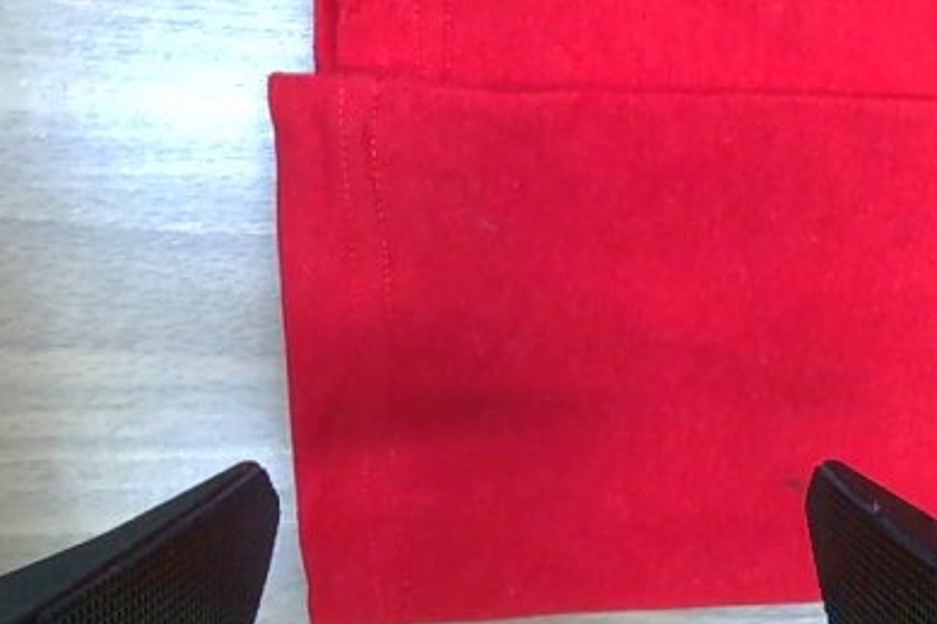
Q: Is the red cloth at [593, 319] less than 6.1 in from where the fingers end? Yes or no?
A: yes
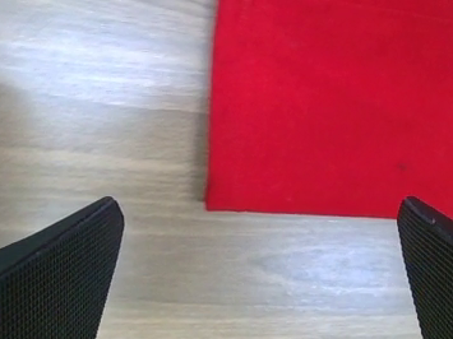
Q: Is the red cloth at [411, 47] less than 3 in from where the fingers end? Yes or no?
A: no
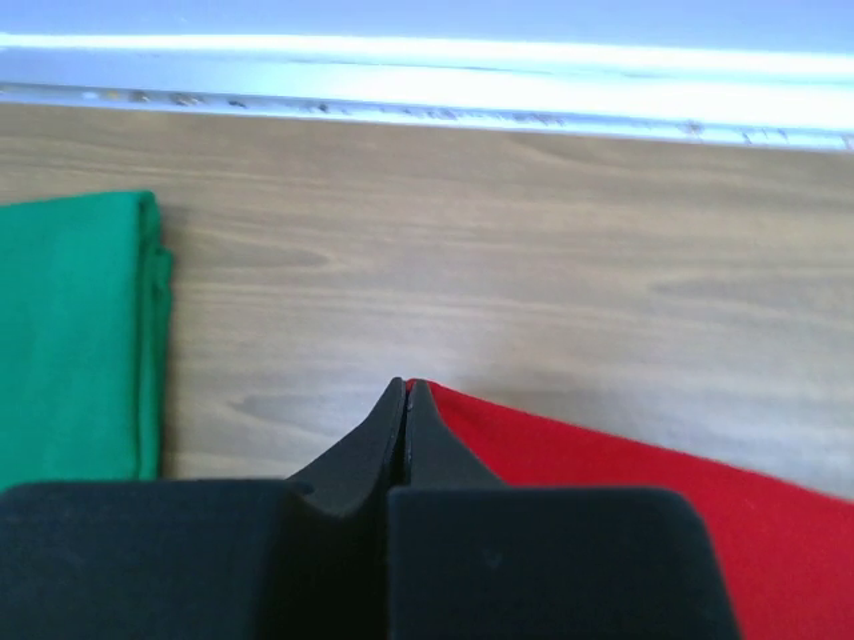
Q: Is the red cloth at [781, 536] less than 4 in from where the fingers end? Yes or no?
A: no
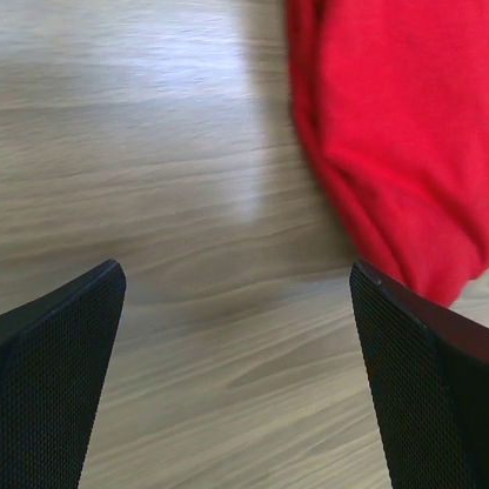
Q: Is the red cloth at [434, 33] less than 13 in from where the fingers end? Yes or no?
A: yes
